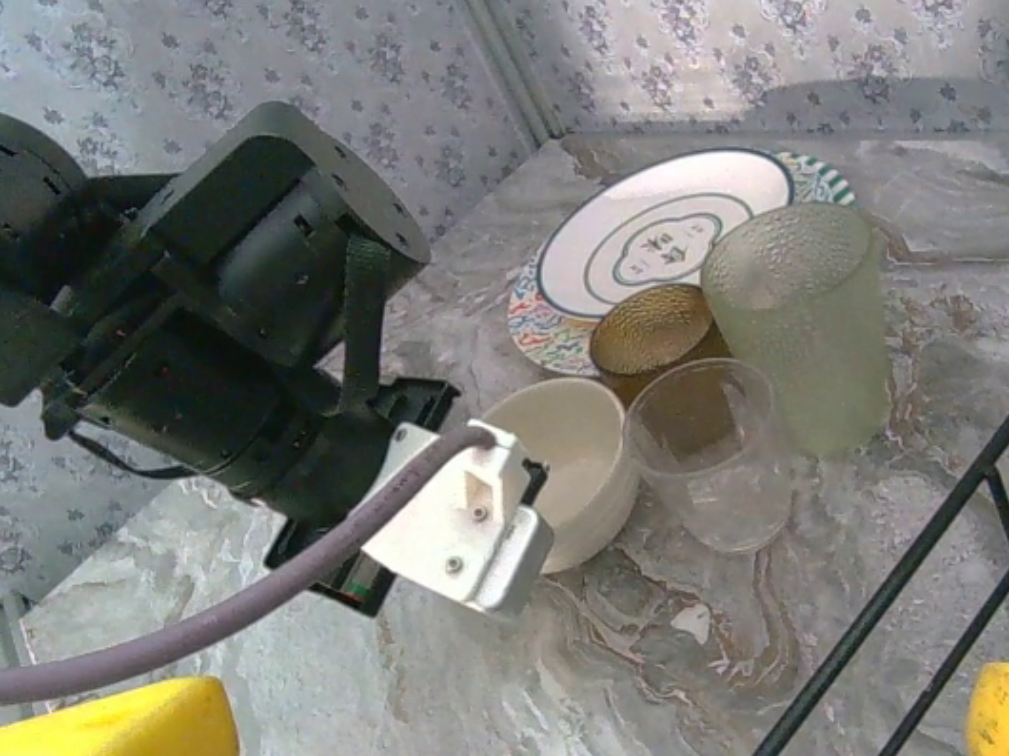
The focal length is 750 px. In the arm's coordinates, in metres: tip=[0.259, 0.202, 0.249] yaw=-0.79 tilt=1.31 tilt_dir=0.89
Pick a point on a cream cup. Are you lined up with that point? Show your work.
Cream cup: pixel (562, 467)
Spot straight below the gripper: below the image
Gap right in the image ≈ -0.110 m
Gap up in the image ≈ 0.289 m
Image right, in the arm's axes = (cos(yaw), sin(yaw)) = (cos(-0.79), sin(-0.79)) = (0.704, -0.710)
Image up, in the arm's axes = (-sin(yaw), cos(yaw)) = (0.710, 0.704)
Move = gap right × image right + gap up × image up = -0.110 × (0.704, -0.710) + 0.289 × (0.710, 0.704) = (0.128, 0.282) m
Goal = tip + move = (0.259, 0.202) + (0.128, 0.282) = (0.387, 0.484) m
Distance to move = √(0.128² + 0.282²) = 0.310 m
Lined up (within 0.02 m)? 0.310 ≥ 0.02, so no
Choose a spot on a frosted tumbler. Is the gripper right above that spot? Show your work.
Frosted tumbler: pixel (800, 330)
Spot straight below the gripper: below the image
Gap right in the image ≈ 0.048 m
Gap up in the image ≈ 0.224 m
Image right, in the arm's axes = (cos(yaw), sin(yaw)) = (cos(-0.79), sin(-0.79)) = (0.704, -0.710)
Image up, in the arm's axes = (-sin(yaw), cos(yaw)) = (0.710, 0.704)
Move = gap right × image right + gap up × image up = 0.048 × (0.704, -0.710) + 0.224 × (0.710, 0.704) = (0.193, 0.124) m
Goal = tip + move = (0.259, 0.202) + (0.193, 0.124) = (0.452, 0.326) m
Distance to move = √(0.193² + 0.124²) = 0.229 m
Lined up (within 0.02 m)? 0.229 ≥ 0.02, so no
